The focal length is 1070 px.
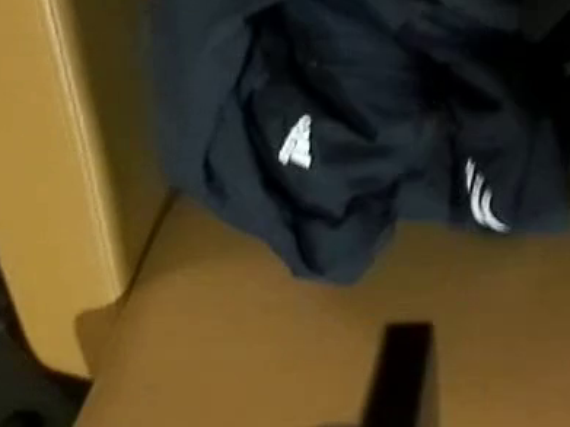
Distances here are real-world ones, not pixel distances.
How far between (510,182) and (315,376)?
8.41 inches

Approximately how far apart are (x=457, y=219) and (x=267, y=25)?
190 mm

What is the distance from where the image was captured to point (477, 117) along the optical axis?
0.67 metres

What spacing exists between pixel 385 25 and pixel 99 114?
20.8cm

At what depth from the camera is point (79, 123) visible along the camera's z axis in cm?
73.8

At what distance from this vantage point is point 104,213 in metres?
0.79

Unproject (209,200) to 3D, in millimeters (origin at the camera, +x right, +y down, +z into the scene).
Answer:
(-45, -8, 698)

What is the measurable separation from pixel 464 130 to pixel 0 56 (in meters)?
0.29

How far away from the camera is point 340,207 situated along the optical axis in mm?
673

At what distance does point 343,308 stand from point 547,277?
157mm

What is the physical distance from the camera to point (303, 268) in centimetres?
70.8

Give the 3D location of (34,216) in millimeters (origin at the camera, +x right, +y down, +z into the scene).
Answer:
(-169, 3, 810)

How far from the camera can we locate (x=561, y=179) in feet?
2.26

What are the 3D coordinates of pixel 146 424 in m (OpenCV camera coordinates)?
(-0.096, 0.152, 0.804)

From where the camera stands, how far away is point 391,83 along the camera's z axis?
645 millimetres

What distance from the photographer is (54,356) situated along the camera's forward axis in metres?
0.91

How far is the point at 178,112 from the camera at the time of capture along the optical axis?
66.6 centimetres

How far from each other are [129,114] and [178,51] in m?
0.13
